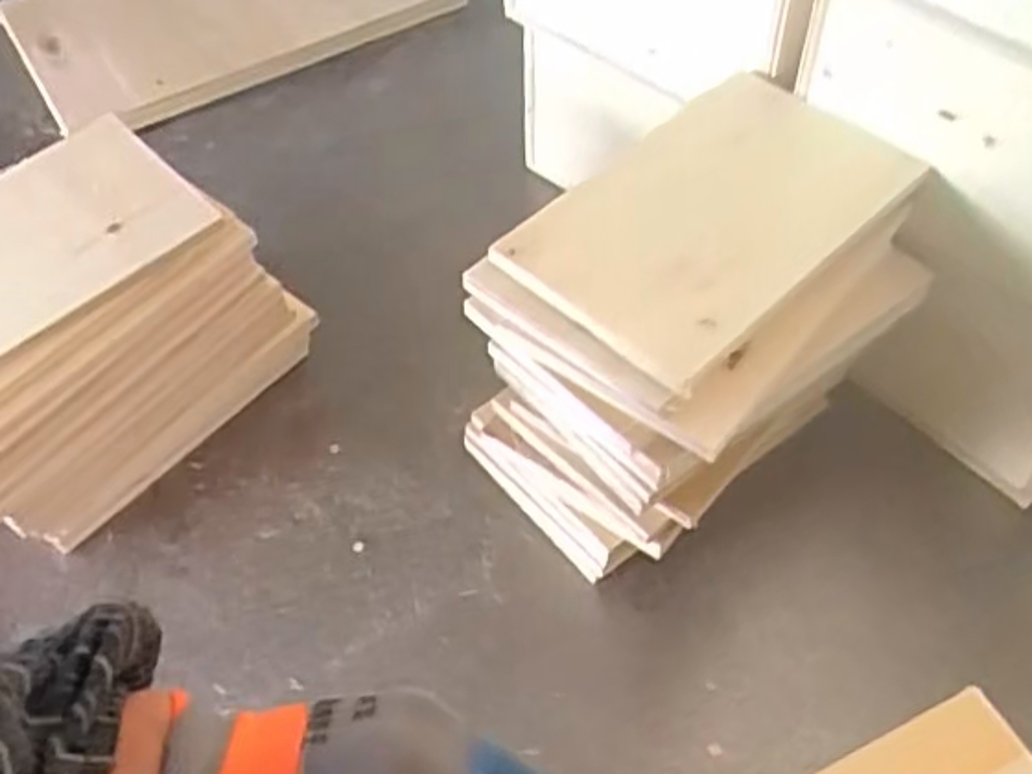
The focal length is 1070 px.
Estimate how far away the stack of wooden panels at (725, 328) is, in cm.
55.3
